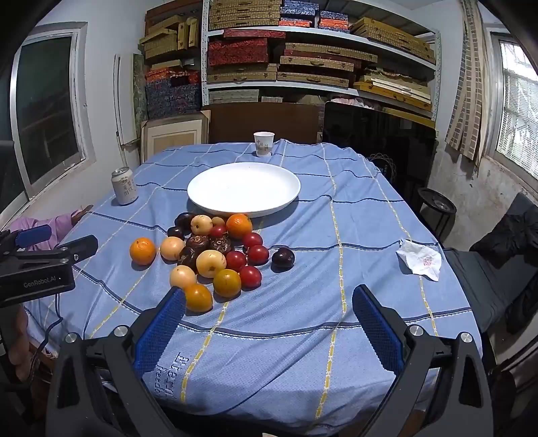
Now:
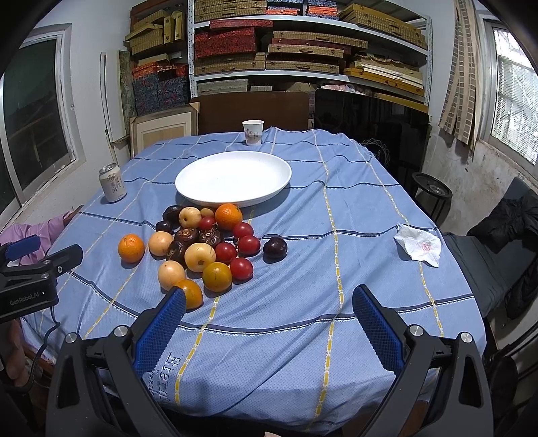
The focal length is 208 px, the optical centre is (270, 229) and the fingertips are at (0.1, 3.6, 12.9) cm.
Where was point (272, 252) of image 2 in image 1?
[280, 262]
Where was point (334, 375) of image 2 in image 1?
[335, 379]
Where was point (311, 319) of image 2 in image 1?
[315, 326]
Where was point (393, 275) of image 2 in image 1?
[394, 288]
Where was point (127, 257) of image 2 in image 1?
[138, 260]
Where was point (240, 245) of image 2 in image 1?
[250, 254]
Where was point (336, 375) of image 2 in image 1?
[337, 378]
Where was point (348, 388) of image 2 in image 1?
[348, 391]
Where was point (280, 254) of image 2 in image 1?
[287, 264]
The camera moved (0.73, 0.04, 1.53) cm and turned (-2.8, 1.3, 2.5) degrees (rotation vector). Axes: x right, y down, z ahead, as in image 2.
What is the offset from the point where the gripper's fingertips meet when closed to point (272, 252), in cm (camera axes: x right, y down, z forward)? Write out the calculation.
In image 1: (280, 262)
Lens distortion: small
Without the rotation = (280, 262) rotated by (2.8, -1.3, -2.5) degrees = (276, 251)
Disparity in x = 276 - 272 = 4 px, too small to triangulate
Depth by eye ≈ 28.5 cm
Right of the camera = (x - centre x) * depth / focal length = (272 - 270) * 28.5 / 208 = 0.3 cm
Down from the camera = (y - centre y) * depth / focal length = (252 - 229) * 28.5 / 208 = 3.2 cm
From the fingertips = (right, down, depth) - fingertips = (0.3, 3.2, 28.5) - (0.1, 3.6, 12.9) = (0.2, -0.4, 15.6) cm
Is that point where the fingertips would close? no
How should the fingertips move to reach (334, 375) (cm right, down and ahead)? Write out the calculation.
In image 1: (335, 379)
Lens distortion: too large to triangulate
Depth by eye ≈ 15.7 cm
Right of the camera ≈ 6.2 cm
Down from the camera ≈ 14.2 cm
From the fingertips = (right, down, depth) - fingertips = (6.2, 14.2, 15.7) - (0.1, 3.6, 12.9) = (6.1, 10.6, 2.8) cm
Is that point where the fingertips would close? no
